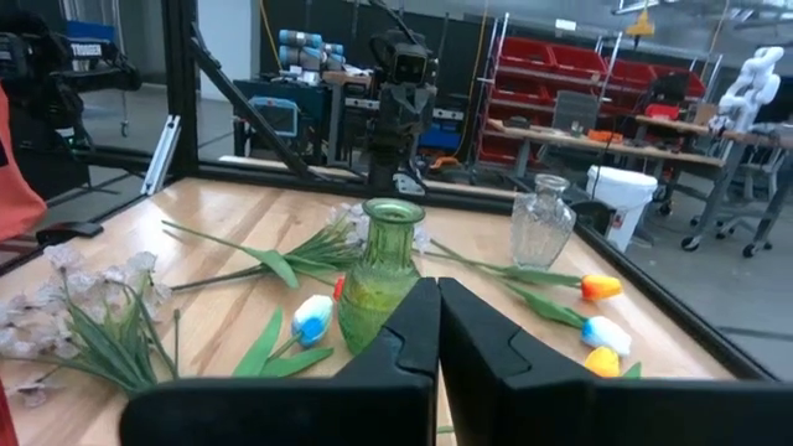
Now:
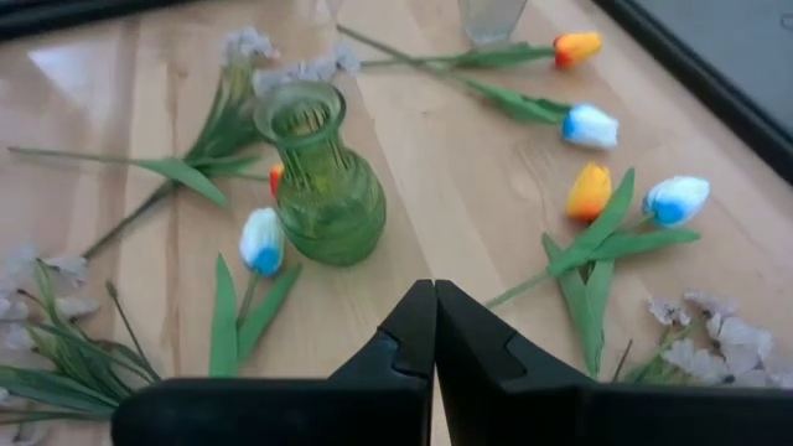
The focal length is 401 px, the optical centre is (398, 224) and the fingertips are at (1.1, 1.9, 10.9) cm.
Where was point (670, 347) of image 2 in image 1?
out of view
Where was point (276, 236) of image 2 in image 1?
[328, 313]
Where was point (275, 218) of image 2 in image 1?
[331, 304]
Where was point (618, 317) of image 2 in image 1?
out of view
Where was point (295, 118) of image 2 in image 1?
[389, 211]
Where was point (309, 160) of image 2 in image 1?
[387, 237]
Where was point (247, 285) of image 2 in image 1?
[286, 340]
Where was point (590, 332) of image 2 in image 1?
out of view
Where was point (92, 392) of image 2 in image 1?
[130, 360]
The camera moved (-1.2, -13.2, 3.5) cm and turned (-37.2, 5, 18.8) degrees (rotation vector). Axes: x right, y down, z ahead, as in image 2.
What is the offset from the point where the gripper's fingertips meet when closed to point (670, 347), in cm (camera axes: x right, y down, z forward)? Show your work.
Same point in image 1: out of view, so can't triangulate
Depth ≈ 25.0 cm
Right of the camera ≈ 17.2 cm
Down from the camera ≈ 7.7 cm
Offset = (right, down, depth) − fingertips = (17.2, 7.7, 25.0) − (1.1, 1.9, 10.9) = (16.1, 5.8, 14.1) cm
Would the fingertips close on that exact spot? no
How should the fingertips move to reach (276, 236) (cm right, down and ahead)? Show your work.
Same point in image 1: (328, 313)
Lens distortion: small
Corrected for the turn = (328, 313) rotated by (37.2, -5, -18.8) degrees = (275, 71)
Disparity in y = 71 − 236 = -165 px
Pixels from centre = 71 − 224 = -153 px
Depth = (focal length × move down − pixels from centre × move ahead) / disparity = (401 × (-13.2) − (-153) × 3.5) / (-165) = (-5293.2 − (-535.5)) / (-165) = -4757.7 / (-165) = 28.8 cm
Right of the camera = (x − centre x) × depth / focal length = (276 − 398) × 28.8 / 401 = -8.8 cm
Down from the camera = (y − centre y) × depth / focal length = (236 − 224) × 28.8 / 401 = 0.9 cm
Offset = (right, down, depth) − fingertips = (-8.8, 0.9, 28.8) − (1.1, 1.9, 10.9) = (-9.9, -1.0, 17.9) cm
Would the fingertips close on that exact spot? no
